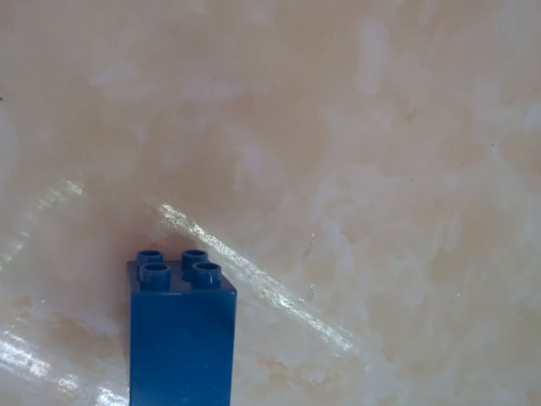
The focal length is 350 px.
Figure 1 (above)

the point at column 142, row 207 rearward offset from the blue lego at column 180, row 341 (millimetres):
21
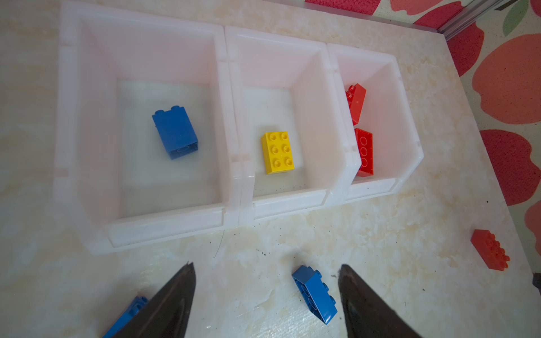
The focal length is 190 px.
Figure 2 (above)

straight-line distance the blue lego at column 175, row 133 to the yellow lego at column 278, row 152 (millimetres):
115
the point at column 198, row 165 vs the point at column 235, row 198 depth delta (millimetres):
53
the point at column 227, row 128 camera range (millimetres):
163
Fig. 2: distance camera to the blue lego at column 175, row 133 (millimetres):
191
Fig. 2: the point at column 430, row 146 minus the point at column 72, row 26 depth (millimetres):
242
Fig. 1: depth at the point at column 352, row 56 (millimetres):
147
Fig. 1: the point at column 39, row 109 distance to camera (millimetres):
101
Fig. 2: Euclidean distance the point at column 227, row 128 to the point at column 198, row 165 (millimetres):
82
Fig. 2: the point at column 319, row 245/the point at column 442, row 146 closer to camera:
point at column 319, row 245
